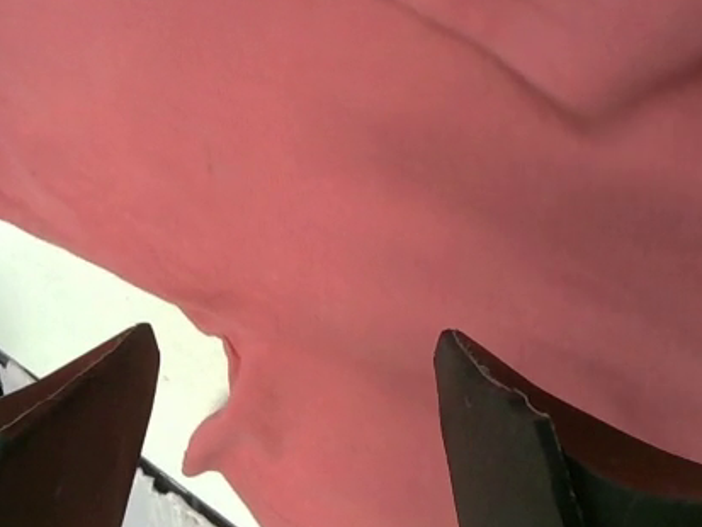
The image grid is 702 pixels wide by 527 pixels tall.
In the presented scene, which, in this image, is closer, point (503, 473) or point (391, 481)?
point (503, 473)

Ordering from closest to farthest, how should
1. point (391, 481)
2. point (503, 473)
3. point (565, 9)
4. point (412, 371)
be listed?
1. point (503, 473)
2. point (565, 9)
3. point (412, 371)
4. point (391, 481)

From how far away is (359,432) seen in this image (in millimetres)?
248

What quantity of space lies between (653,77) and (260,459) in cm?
21.7

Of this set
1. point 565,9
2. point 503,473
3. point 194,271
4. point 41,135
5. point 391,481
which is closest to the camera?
point 503,473

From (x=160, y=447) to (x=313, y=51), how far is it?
0.237 meters

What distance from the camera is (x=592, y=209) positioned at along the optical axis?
6.69 inches

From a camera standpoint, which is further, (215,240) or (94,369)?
(215,240)

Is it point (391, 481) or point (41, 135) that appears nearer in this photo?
point (391, 481)

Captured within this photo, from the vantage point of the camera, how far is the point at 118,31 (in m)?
0.253

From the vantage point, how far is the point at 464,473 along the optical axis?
0.124 m

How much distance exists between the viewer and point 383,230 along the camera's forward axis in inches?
8.29

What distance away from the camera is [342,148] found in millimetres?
209

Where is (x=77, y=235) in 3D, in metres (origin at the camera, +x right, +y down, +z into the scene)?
(-0.135, -0.014, 0.321)

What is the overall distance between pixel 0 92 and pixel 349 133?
210mm

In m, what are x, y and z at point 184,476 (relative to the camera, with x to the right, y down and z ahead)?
(-0.088, 0.112, 0.345)

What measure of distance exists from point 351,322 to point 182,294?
0.088 metres

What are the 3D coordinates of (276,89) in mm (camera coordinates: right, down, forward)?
(-25, -57, 217)

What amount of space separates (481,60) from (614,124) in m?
0.037

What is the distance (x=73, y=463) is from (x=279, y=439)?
0.183 meters

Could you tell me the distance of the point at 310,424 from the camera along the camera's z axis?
26.2 centimetres

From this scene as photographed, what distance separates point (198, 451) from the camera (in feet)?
1.000

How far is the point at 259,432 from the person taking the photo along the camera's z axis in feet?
0.927
